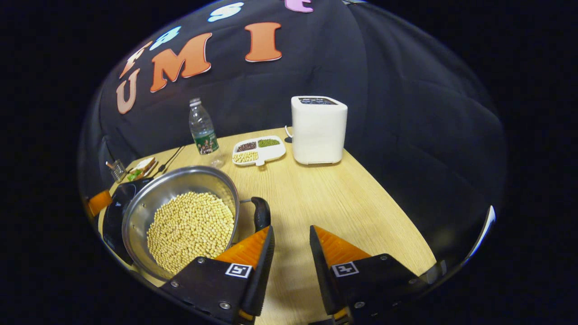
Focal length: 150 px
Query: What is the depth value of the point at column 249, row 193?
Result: It's about 28.4 centimeters away.
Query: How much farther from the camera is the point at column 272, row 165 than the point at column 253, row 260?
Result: Looks like 28.3 centimeters.
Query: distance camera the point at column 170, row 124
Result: It's roughly 50.0 centimeters from the lens.
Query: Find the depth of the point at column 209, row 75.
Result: The camera is 43.2 centimeters from the point at column 209, row 75.
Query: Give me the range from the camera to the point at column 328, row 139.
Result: I'd estimate 30.0 centimeters.
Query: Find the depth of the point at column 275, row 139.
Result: Roughly 45.6 centimeters from the viewpoint.
